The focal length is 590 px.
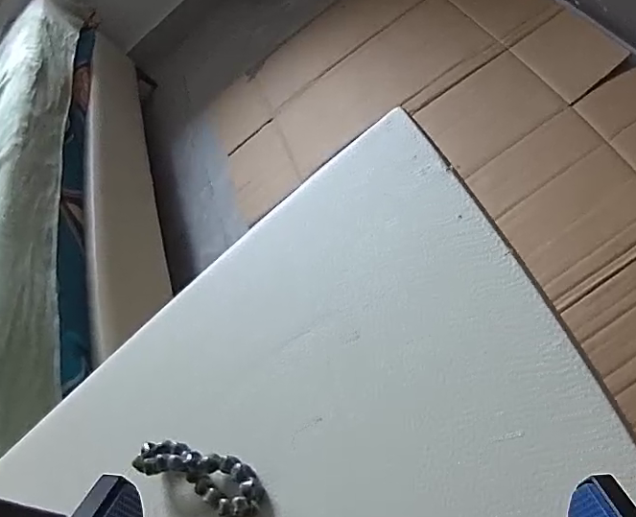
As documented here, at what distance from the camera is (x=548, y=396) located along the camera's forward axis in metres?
0.186

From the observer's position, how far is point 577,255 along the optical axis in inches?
26.32

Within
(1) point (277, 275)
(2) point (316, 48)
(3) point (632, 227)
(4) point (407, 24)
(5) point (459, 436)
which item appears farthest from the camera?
(2) point (316, 48)

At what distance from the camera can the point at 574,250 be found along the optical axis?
67.3 cm

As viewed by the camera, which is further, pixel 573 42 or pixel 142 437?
pixel 573 42

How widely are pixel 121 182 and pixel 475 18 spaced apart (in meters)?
0.701

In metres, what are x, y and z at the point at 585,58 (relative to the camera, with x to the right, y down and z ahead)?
(0.394, -0.311, 0.790)

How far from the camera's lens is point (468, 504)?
0.187 metres

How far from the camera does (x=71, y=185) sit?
0.916m

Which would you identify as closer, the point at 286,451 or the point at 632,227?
the point at 286,451

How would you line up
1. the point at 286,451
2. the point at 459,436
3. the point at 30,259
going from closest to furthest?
the point at 459,436, the point at 286,451, the point at 30,259

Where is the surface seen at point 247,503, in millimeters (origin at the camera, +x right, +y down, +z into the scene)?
(-32, 105, 240)

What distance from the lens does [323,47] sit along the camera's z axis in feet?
3.966

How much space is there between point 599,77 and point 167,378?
2.421 feet

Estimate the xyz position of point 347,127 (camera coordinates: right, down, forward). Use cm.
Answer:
(5.1, -23.4, 103.6)

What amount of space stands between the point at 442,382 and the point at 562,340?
0.049 m

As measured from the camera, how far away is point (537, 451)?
18.0cm

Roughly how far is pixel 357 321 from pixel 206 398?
94 millimetres

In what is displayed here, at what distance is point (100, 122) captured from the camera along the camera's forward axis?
112.2cm

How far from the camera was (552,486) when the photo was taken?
0.563 ft

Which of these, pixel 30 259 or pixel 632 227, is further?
pixel 30 259

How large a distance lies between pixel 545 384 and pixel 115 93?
51.44 inches

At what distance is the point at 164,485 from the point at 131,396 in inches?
2.62
